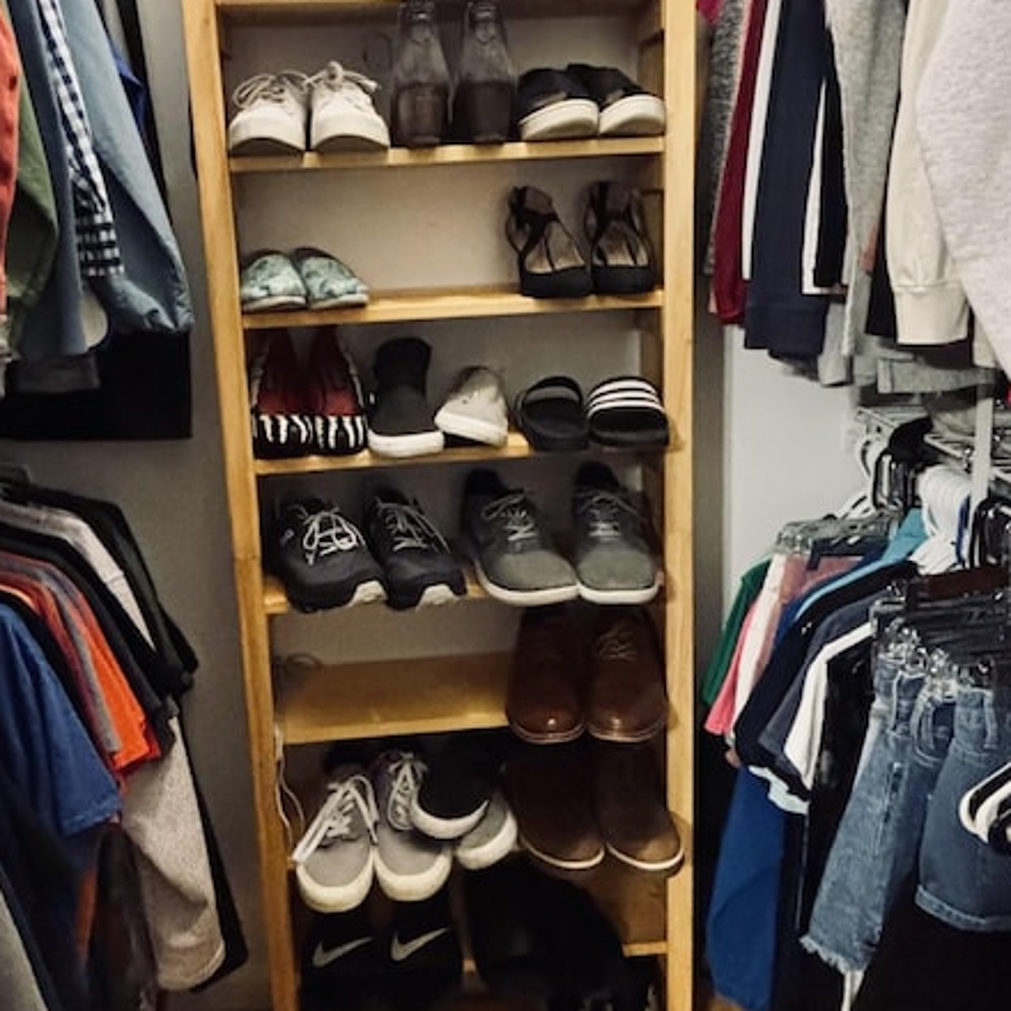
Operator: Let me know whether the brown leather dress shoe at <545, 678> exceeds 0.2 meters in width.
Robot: No
